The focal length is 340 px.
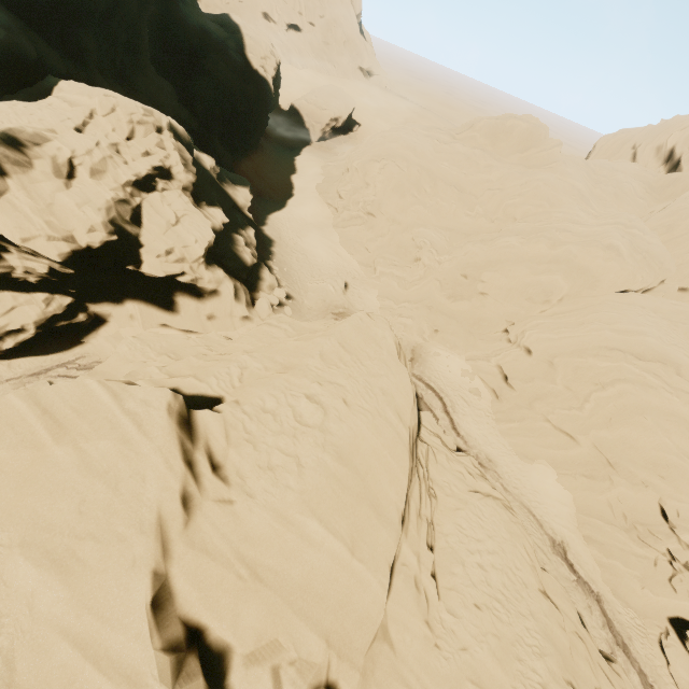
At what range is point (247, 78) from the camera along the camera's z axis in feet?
126

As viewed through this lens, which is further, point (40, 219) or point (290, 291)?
point (290, 291)

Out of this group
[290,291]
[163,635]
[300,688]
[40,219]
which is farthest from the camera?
[290,291]

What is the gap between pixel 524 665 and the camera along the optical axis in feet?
34.4

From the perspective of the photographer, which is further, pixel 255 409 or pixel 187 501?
pixel 255 409

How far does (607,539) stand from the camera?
67.7 feet

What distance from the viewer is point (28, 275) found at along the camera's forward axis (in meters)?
17.3

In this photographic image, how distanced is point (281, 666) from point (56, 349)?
21.9 meters

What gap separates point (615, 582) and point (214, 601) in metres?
23.9

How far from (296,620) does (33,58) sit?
3202 centimetres

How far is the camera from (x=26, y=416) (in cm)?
691

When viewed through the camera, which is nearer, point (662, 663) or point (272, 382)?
point (272, 382)

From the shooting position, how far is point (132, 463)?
256 inches

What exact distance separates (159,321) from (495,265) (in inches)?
990

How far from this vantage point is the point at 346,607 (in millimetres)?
7707

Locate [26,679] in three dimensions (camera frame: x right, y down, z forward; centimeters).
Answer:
(-469, 494, 508)

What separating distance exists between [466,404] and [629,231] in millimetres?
17781

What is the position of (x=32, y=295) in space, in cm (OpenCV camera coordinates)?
(-1654, -260, 1828)

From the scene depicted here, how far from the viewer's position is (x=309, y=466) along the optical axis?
8.34 meters

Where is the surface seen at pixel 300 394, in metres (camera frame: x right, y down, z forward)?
(-1.18, 1.35, 9.30)

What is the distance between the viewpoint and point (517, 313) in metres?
27.5

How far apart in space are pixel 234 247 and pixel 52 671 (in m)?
23.2

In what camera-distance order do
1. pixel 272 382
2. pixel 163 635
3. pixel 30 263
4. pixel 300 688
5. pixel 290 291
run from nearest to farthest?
pixel 163 635
pixel 300 688
pixel 272 382
pixel 30 263
pixel 290 291
